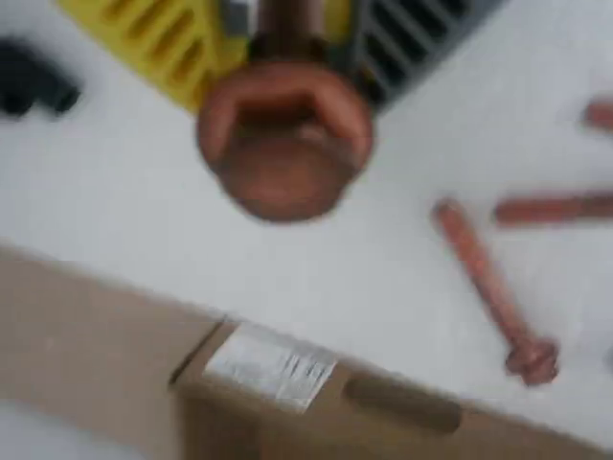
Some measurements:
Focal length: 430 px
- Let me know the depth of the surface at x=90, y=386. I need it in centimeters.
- 24.7 cm from the camera.
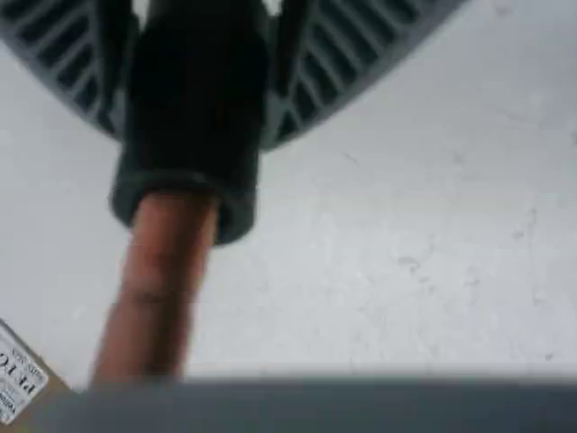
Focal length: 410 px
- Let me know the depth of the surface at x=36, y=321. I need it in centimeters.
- 23.1 cm from the camera.
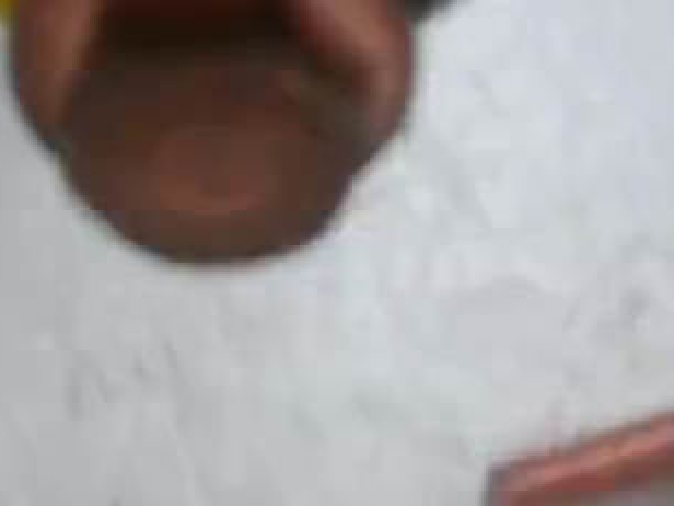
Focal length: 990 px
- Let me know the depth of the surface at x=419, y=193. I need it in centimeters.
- 26.5 cm from the camera.
